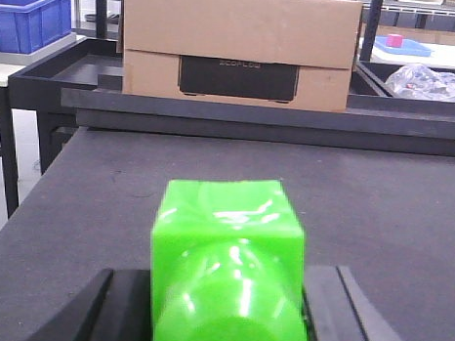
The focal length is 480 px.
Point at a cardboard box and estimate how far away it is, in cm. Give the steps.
Pixel: (200, 44)
Edges: (123, 36), (353, 57)
Apparent size = sqrt((353 - 123)^2 + (57 - 36)^2) = 231 px
True size ≈ 45.2 cm
Distance = focal length * true size / apparent size = 480 * 45.2 / 231 = 93.9 cm
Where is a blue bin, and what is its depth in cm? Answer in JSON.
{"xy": [20, 18], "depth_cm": 143.6}
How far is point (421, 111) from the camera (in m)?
1.22
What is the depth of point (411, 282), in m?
0.62
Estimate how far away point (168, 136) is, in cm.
99.0
